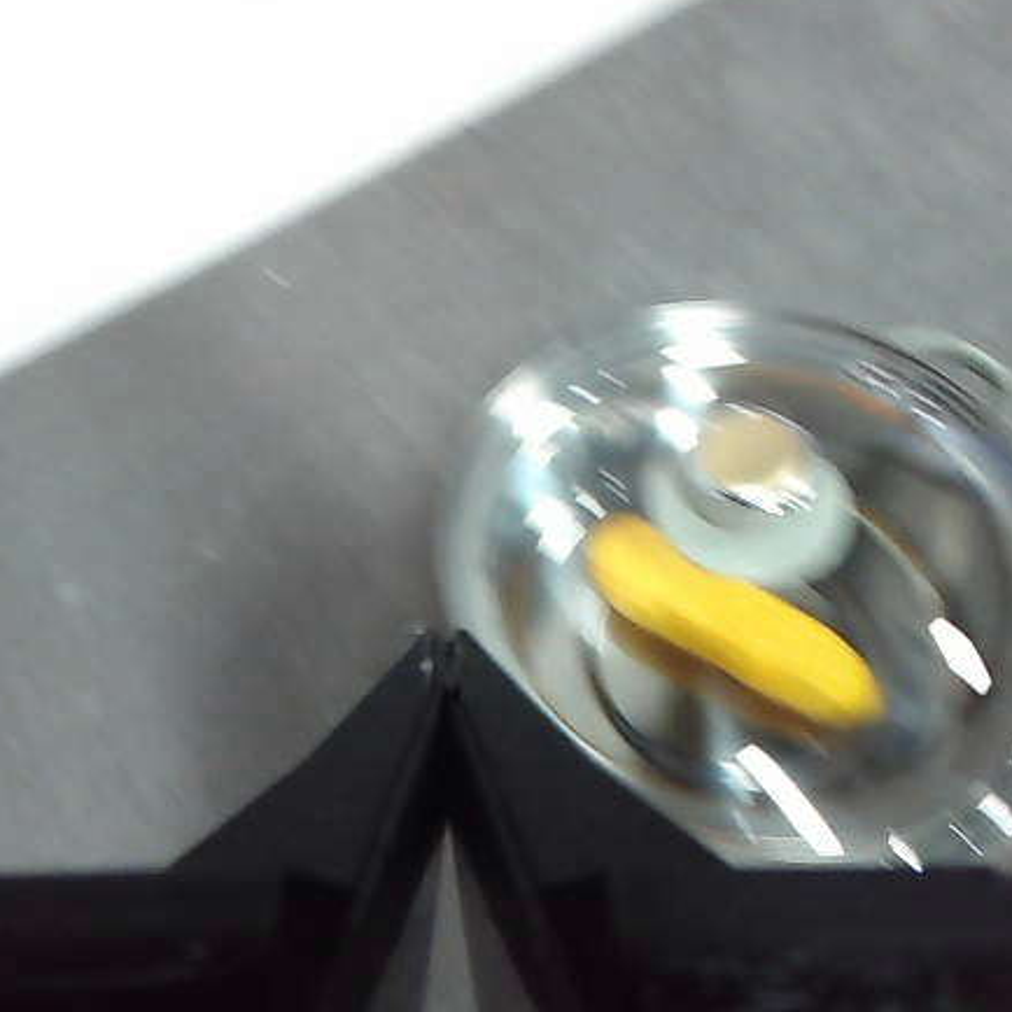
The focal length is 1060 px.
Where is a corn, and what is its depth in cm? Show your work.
Position in the image: (735, 623)
Endpoints: (589, 544), (882, 712)
Span in pixels = sqrt((882 - 589)^2 + (712 - 544)^2) = 338 px
Real span ≈ 14.5 cm
Depth = focal length * real span / span in pixels = 1060 * 14.5 / 338 = 45.5 cm
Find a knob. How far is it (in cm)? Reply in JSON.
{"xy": [752, 488], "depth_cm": 36.7}
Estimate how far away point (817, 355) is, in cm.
46.7
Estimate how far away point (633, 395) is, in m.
0.487
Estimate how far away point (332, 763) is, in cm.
9.4
